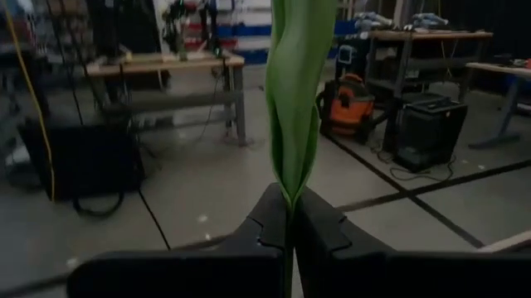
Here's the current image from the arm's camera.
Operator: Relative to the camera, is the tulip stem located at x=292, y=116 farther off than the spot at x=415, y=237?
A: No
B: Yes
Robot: A: No
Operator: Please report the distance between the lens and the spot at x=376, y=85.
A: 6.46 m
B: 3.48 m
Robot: B: 3.48 m
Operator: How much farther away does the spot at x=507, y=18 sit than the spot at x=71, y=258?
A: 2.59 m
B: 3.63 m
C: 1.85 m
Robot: C: 1.85 m
